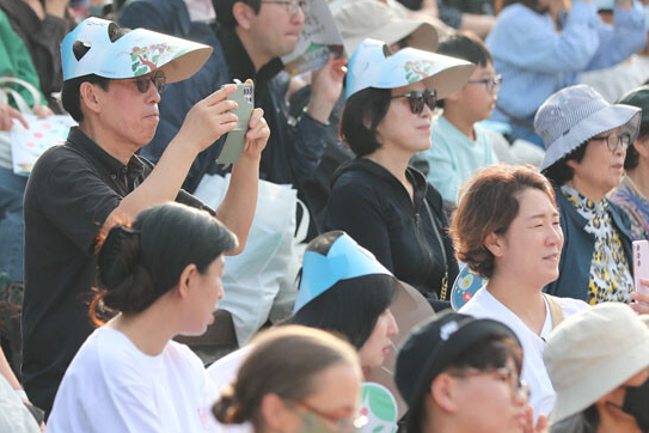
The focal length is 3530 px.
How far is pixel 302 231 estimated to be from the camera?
48.6ft

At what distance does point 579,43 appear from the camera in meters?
18.9

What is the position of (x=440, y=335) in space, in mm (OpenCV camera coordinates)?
(278, 285, 8480)

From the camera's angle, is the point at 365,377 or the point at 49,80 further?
the point at 49,80

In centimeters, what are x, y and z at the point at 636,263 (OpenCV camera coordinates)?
(127, 19, 1442)

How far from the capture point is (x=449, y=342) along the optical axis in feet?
27.6

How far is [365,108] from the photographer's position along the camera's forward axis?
13.9 m

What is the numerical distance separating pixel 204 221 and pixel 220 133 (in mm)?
2284

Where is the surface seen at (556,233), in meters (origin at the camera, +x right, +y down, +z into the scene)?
(0.77, 0.06, 11.81)

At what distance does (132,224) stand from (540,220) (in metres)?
2.42

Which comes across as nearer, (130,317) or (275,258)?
(130,317)

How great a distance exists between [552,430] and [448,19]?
12.9 meters

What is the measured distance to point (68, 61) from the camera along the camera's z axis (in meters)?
12.1

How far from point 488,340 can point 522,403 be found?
0.24 meters

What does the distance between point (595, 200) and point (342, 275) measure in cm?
414

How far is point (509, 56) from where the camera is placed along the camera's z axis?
18922mm

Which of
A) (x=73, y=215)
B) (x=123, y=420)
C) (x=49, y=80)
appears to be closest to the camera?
(x=123, y=420)

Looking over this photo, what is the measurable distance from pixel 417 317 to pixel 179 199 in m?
0.95

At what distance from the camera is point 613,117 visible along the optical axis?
14.3m

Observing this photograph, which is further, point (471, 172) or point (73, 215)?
point (471, 172)

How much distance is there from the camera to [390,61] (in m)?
14.0

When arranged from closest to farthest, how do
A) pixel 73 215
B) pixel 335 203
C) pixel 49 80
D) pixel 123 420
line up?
pixel 123 420 → pixel 73 215 → pixel 335 203 → pixel 49 80

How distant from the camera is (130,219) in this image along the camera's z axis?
9856 mm
